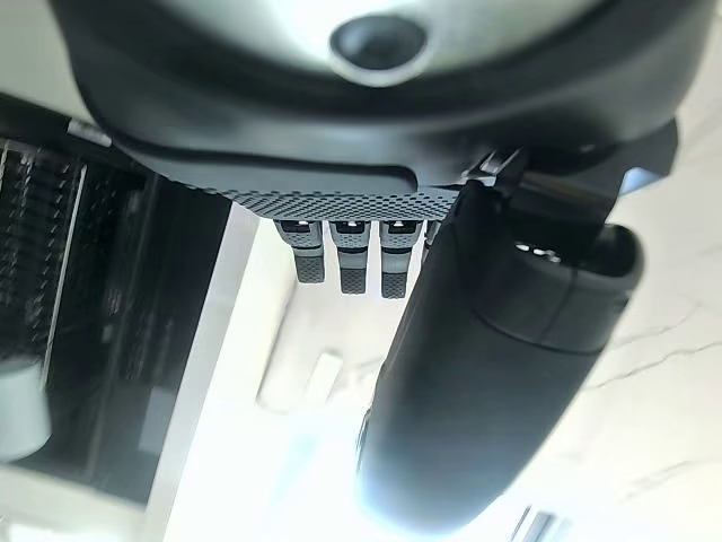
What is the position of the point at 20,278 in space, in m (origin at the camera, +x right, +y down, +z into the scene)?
(-0.495, -0.010, 0.473)

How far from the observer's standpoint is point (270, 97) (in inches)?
2.03

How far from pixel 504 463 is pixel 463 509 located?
0.017m

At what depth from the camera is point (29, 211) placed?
1.493ft

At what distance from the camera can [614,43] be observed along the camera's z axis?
0.041 meters

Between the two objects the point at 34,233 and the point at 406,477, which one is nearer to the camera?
the point at 406,477

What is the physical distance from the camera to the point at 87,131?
17.38 inches

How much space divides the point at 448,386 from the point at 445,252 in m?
0.027

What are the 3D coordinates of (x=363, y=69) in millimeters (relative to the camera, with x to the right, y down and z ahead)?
(-2, -29, 46)

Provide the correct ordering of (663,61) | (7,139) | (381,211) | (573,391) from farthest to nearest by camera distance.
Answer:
1. (7,139)
2. (381,211)
3. (573,391)
4. (663,61)

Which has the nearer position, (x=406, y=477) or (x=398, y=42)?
(x=398, y=42)

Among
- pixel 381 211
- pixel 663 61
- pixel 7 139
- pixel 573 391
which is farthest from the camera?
pixel 7 139

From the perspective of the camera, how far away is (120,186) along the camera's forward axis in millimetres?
460

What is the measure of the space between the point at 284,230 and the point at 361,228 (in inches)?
1.27

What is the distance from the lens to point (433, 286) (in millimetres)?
69

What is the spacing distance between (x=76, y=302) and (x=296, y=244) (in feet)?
1.679

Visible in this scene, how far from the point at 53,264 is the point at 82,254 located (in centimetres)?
4.4

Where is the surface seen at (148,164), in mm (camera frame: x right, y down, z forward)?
(-44, -23, 65)

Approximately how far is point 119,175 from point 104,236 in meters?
0.086

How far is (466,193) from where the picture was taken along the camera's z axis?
0.063 meters

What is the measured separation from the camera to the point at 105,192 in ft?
1.513

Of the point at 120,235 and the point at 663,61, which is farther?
the point at 120,235

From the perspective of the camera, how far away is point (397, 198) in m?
0.091
